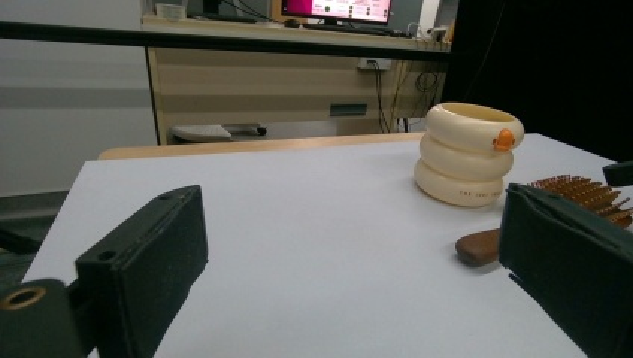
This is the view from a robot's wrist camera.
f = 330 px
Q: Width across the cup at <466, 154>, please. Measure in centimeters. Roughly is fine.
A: 10 centimeters
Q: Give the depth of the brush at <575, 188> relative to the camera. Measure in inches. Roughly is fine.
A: 13 inches
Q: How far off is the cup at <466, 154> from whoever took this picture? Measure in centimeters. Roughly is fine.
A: 34 centimeters
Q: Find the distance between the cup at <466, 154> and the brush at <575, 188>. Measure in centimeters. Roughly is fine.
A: 11 centimeters
